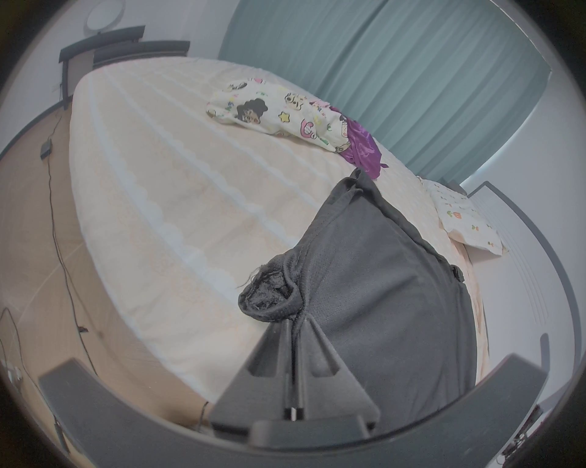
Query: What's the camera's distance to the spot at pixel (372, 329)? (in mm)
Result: Approximately 133 mm.
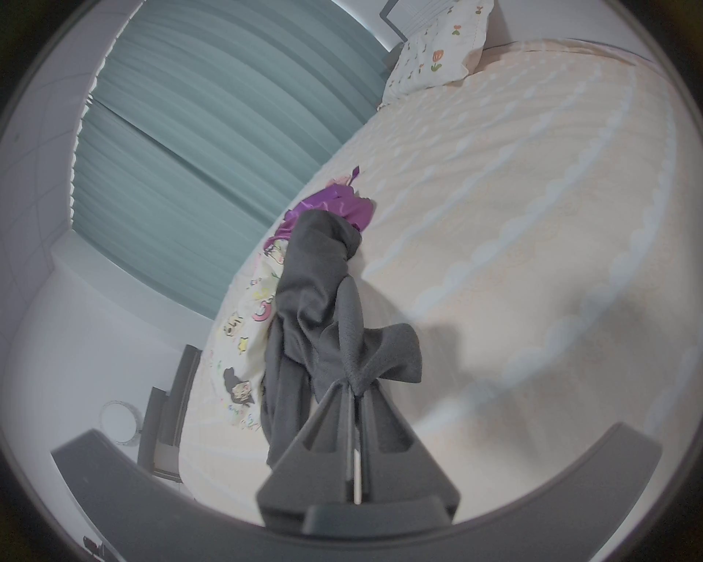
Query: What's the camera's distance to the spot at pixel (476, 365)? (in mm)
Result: Approximately 94 mm.
